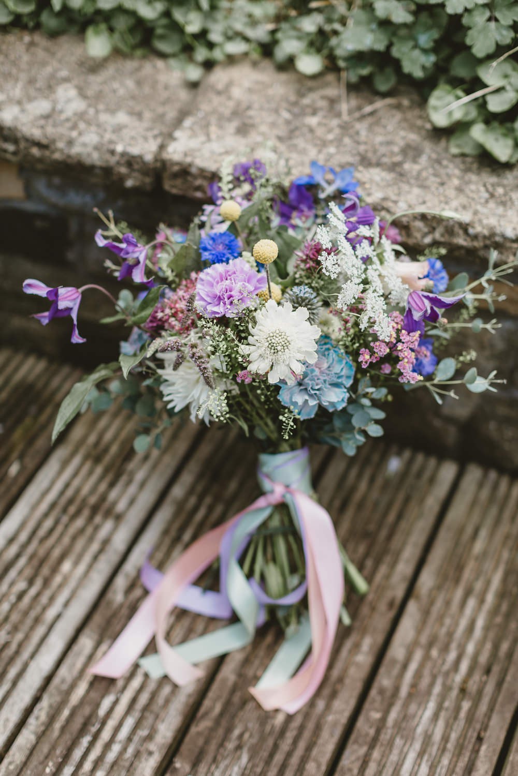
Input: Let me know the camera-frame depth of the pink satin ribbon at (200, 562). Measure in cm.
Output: Depth: 100.2 centimeters.
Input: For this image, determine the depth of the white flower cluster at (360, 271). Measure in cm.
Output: Roughly 77.5 centimeters from the viewpoint.
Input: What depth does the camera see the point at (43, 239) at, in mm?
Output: Depth: 1094 millimeters.
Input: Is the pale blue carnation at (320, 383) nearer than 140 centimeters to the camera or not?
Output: yes
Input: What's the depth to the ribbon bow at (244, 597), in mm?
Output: It's 956 millimeters away.
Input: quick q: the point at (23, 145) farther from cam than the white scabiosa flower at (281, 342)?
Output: yes
